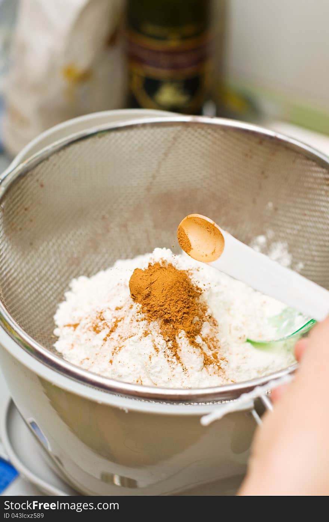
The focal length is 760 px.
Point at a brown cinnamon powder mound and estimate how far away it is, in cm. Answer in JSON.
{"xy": [171, 305], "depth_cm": 38.3}
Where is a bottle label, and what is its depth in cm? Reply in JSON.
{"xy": [169, 71], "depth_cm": 61.5}
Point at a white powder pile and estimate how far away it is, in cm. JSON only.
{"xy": [142, 342], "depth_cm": 38.3}
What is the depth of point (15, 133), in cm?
64.4
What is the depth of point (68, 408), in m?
0.340
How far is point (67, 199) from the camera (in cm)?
47.4
